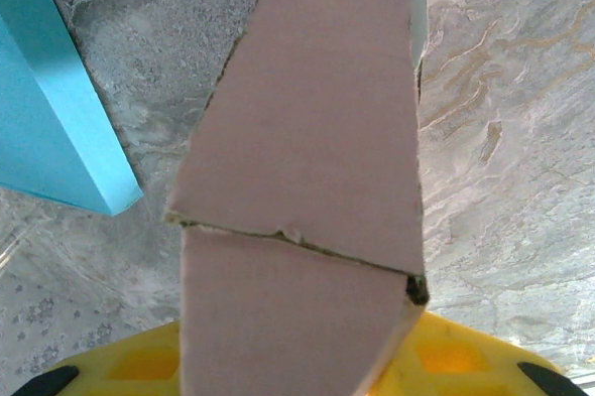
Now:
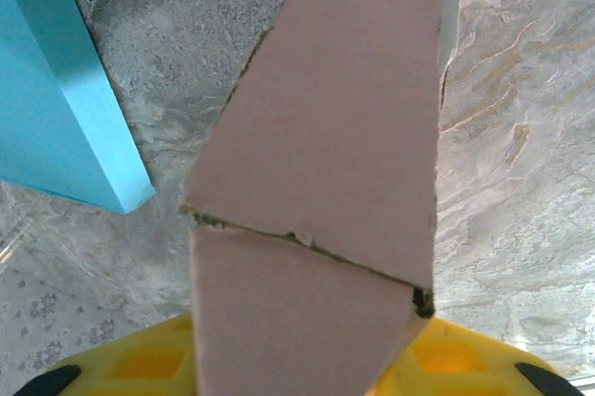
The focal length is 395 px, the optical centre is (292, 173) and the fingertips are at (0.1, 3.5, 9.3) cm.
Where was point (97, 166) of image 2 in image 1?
[82, 169]
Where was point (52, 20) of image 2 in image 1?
[33, 24]
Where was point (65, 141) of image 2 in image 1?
[50, 144]
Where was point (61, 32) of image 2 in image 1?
[41, 36]
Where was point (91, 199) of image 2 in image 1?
[78, 201]
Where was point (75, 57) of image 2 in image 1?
[56, 60]
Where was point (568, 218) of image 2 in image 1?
[546, 215]
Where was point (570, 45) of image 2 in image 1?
[535, 43]
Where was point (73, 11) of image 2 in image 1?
[54, 15]
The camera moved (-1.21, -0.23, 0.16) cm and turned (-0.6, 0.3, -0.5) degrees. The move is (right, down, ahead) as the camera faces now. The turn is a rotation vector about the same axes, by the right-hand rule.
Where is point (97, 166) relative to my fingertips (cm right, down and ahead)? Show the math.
Match in image 1: (82, 169)
Lens distortion: small
Without the rotation = (82, 169) rotated by (0.6, -0.3, 0.5) degrees = (79, 163)
Disparity in x = 79 - 97 = -18 px
Pixels from centre = 79 - 292 = -213 px
Depth = (focal length × move right - pixels from centre × move ahead) / disparity = (395 × (-1.21) - (-213) × 0.16) / (-18) = (-477.95 - (-34.08)) / (-18) = -443.87 / (-18) = 24.7 cm
Right of the camera = (x - centre x) × depth / focal length = (97 - 292) × 24.7 / 395 = -12.2 cm
Down from the camera = (y - centre y) × depth / focal length = (166 - 173) × 24.7 / 395 = -0.4 cm
Offset = (right, down, depth) - fingertips = (-12.2, -0.4, 24.7) - (0.1, 3.5, 9.3) = (-12.3, -3.9, 15.4) cm
If I closed now, would that point be between the fingertips? no
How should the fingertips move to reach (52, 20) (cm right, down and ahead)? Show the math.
Match in image 1: (33, 24)
Lens distortion: small
Without the rotation = (33, 24) rotated by (0.6, -0.3, 0.5) degrees = (30, 16)
Disparity in x = 30 - 52 = -22 px
Pixels from centre = 30 - 292 = -262 px
Depth = (focal length × move right - pixels from centre × move ahead) / disparity = (395 × (-1.21) - (-262) × 0.16) / (-22) = (-477.95 - (-41.92)) / (-22) = -436.03 / (-22) = 19.8 cm
Right of the camera ≈ -12.2 cm
Down from the camera ≈ -7.8 cm
Offset = (right, down, depth) - fingertips = (-12.2, -7.8, 19.8) - (0.1, 3.5, 9.3) = (-12.3, -11.3, 10.5) cm
If I closed now, would that point be between the fingertips? no
